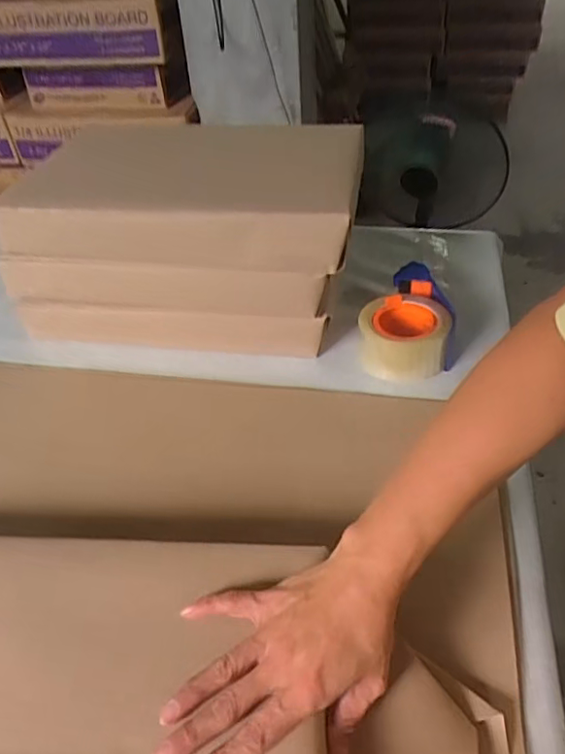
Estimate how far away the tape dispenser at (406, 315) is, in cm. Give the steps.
Opposite edges: (409, 261), (409, 380)
Physical span ≈ 14.1 cm
Span in the image = 380 − 261 = 119 px
Focal length ≈ 570 px
Distance from the camera = focal length × physical span / span in the image = 570 × 14.1 / 119 = 67.5 cm
